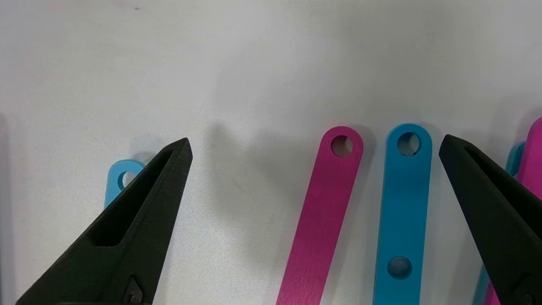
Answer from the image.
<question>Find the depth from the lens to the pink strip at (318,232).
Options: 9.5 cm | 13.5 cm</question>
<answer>13.5 cm</answer>
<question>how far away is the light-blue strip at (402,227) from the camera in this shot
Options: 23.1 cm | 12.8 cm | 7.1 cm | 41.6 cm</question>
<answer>12.8 cm</answer>
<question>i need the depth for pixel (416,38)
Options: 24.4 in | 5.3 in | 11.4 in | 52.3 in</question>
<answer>5.3 in</answer>
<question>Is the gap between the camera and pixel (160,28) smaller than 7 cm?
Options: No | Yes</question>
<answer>No</answer>
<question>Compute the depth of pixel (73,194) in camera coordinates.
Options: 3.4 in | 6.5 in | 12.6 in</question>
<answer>6.5 in</answer>
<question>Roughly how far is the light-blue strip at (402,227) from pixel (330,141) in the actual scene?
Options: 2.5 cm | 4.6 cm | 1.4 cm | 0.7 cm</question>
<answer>4.6 cm</answer>
